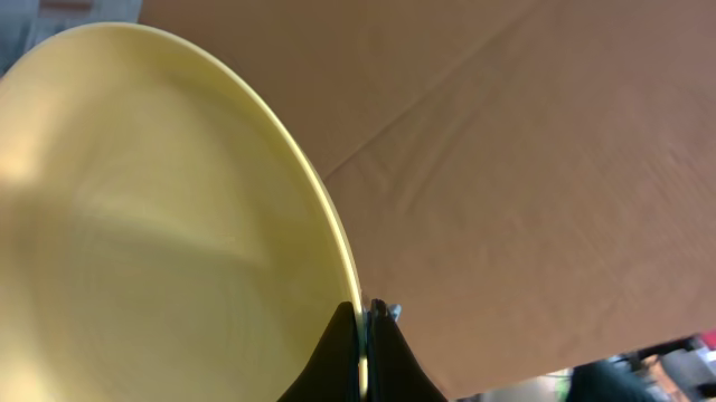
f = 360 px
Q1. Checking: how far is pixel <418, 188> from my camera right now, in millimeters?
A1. 466

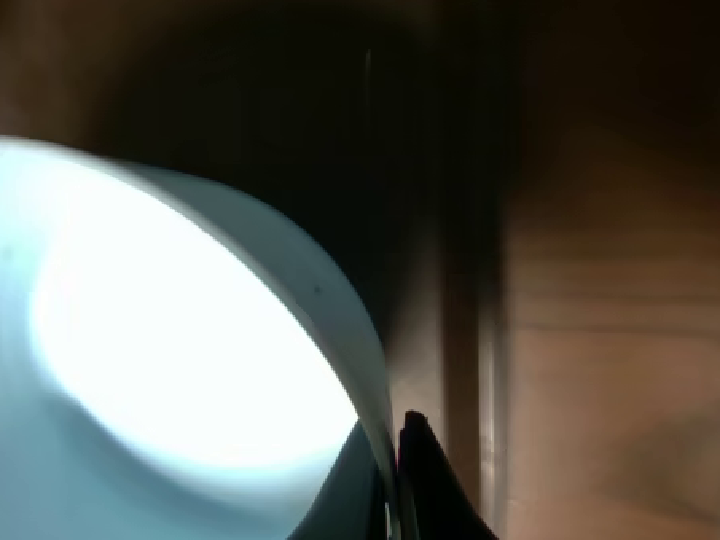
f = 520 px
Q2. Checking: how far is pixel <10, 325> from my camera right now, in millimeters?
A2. 139

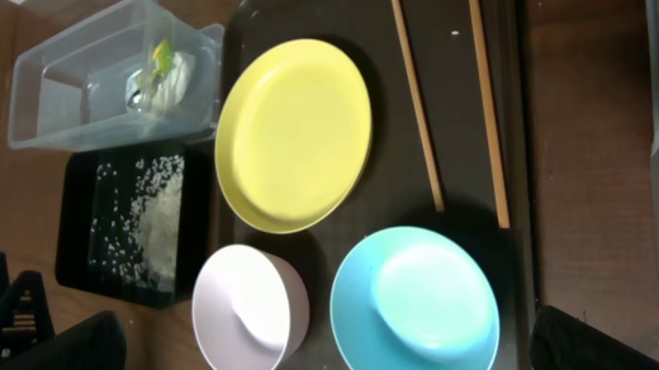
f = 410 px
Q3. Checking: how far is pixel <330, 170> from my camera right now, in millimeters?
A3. 376

